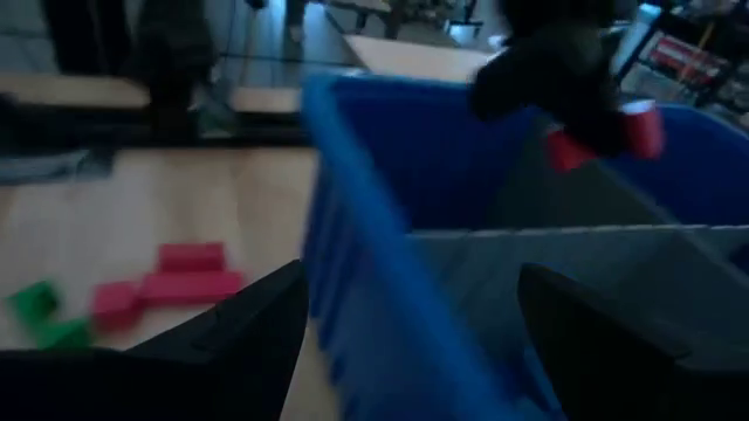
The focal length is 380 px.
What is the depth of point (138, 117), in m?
0.507
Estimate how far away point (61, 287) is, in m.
0.337
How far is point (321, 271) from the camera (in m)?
0.305
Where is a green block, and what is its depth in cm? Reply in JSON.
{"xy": [66, 333], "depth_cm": 28.8}
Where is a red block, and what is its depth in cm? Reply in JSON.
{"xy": [183, 257], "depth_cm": 36.3}
